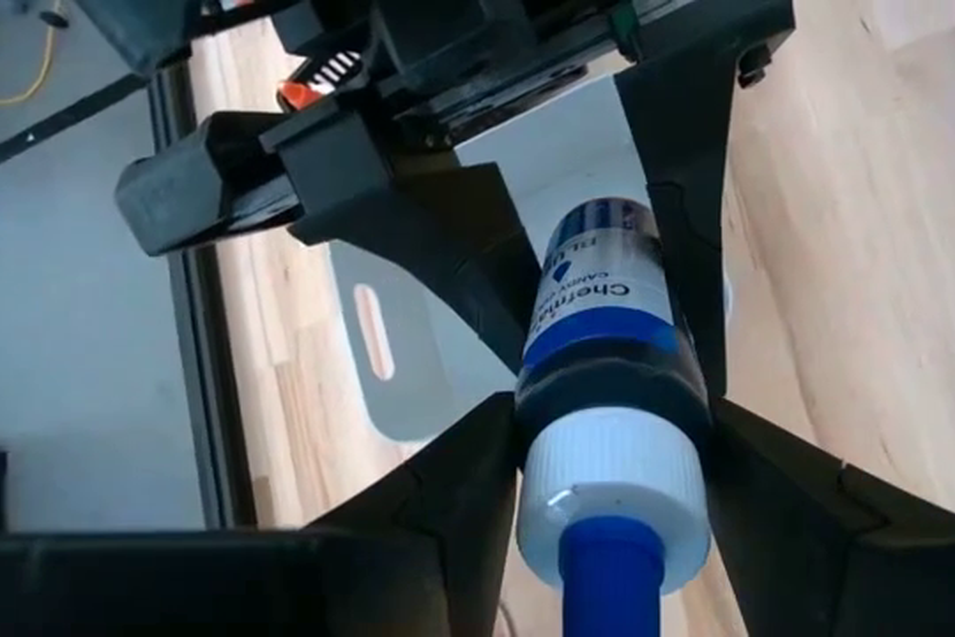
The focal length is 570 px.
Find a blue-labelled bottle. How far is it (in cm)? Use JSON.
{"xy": [612, 413], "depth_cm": 8.3}
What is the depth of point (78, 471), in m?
1.681
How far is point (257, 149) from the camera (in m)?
0.125
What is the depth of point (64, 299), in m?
1.753
